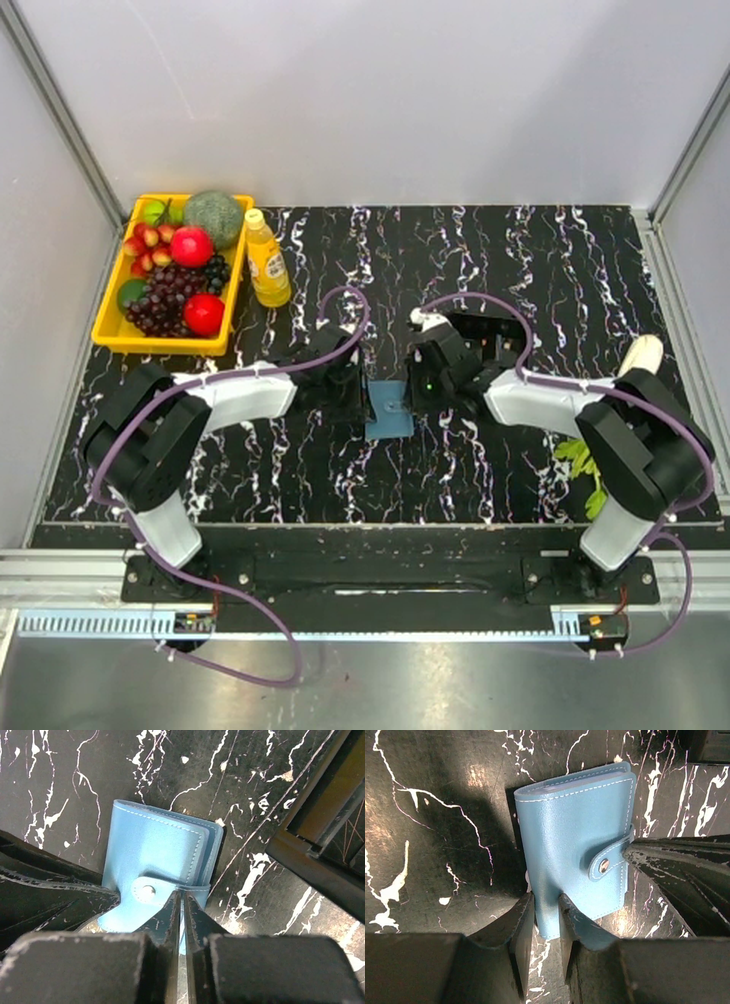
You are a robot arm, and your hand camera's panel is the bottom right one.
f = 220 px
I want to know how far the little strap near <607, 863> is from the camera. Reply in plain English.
It's roughly 5.7 inches from the lens.

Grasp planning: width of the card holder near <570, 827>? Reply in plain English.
About 2.7 inches.

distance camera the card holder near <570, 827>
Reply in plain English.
About 4.9 inches.

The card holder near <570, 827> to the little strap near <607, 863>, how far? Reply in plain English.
Somewhere around 1.5 inches.

